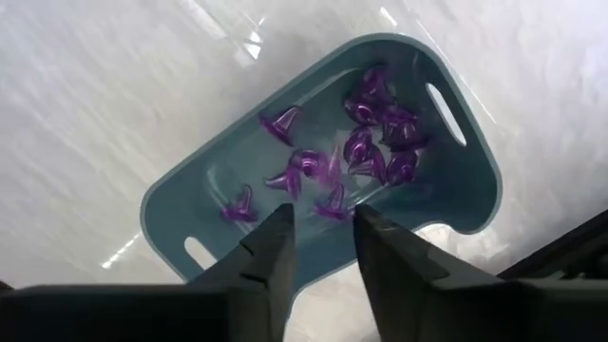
- Would turning the camera left reduce the error in centring the blue bin at 450,196?
- No.
- Would nudging the camera leftward bring the blue bin at 450,196 closer to the middle of the view?
- No.
